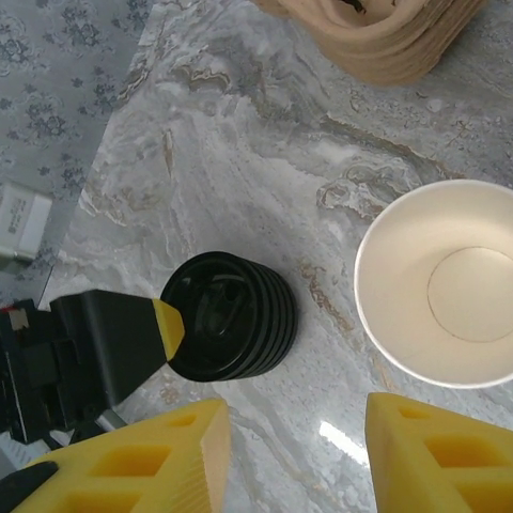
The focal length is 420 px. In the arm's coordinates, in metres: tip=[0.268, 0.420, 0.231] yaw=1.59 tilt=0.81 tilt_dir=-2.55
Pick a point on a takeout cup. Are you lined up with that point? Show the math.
Takeout cup: pixel (464, 280)
Where the gripper would land if it went straight down: (411, 381)
Gap right in the image: about 0.011 m
Gap up in the image: about 0.056 m
Image right, in the arm's axes = (cos(yaw), sin(yaw)) = (cos(1.59), sin(1.59)) = (-0.019, 1.000)
Image up, in the arm's axes = (-sin(yaw), cos(yaw)) = (-1.000, -0.019)
Move = gap right * image right + gap up * image up = 0.011 * (-0.019, 1.000) + 0.056 * (-1.000, -0.019) = (-0.056, 0.010) m
Target = tip + move = (0.268, 0.420) + (-0.056, 0.010) = (0.212, 0.430) m
Length of the move = sqrt((-0.056)^2 + 0.010^2) = 0.057 m
Lined up (within 0.02 m)? 0.057 >= 0.02, so no
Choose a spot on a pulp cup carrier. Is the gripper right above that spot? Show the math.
Pulp cup carrier: pixel (387, 44)
Where the gripper would land if it went straight down: (411, 381)
Gap right in the image: about -0.003 m
Gap up in the image: about 0.176 m
Image right, in the arm's axes = (cos(yaw), sin(yaw)) = (cos(1.59), sin(1.59)) = (-0.019, 1.000)
Image up, in the arm's axes = (-sin(yaw), cos(yaw)) = (-1.000, -0.019)
Move = gap right * image right + gap up * image up = -0.003 * (-0.019, 1.000) + 0.176 * (-1.000, -0.019) = (-0.176, -0.006) m
Target = tip + move = (0.268, 0.420) + (-0.176, -0.006) = (0.092, 0.414) m
Length of the move = sqrt((-0.176)^2 + (-0.006)^2) = 0.176 m
Lined up (within 0.02 m)? 0.176 >= 0.02, so no
